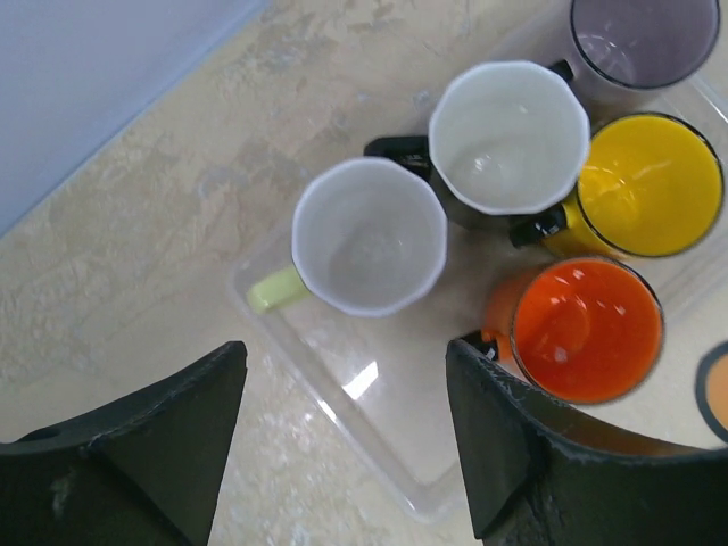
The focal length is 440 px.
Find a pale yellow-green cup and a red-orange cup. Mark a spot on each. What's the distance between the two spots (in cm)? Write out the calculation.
Pale yellow-green cup: at (370, 222), depth ≈ 33.9 cm
Red-orange cup: at (575, 324), depth ≈ 33.0 cm
Offset across the image ≈ 17.2 cm
Depth offset = 33.9 − 33.0 = 0.9 cm
Total distance = √(offset across the image² + depth offset²) = √(17.2² + 0.9²) = 17.2 cm
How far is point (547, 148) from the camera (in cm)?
25.3
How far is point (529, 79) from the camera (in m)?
0.24
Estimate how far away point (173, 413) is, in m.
0.09
